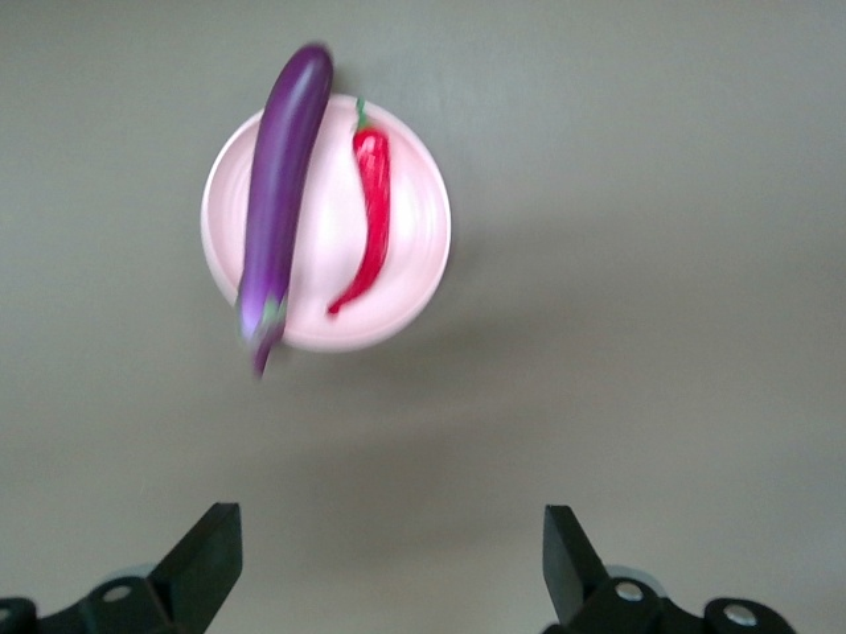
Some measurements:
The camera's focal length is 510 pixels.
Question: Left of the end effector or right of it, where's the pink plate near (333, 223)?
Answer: left

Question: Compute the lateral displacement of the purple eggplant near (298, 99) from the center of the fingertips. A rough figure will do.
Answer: left 8 cm

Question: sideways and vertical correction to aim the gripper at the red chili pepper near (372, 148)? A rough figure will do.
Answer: left 3 cm, then up 18 cm

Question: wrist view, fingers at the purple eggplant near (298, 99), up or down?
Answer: up

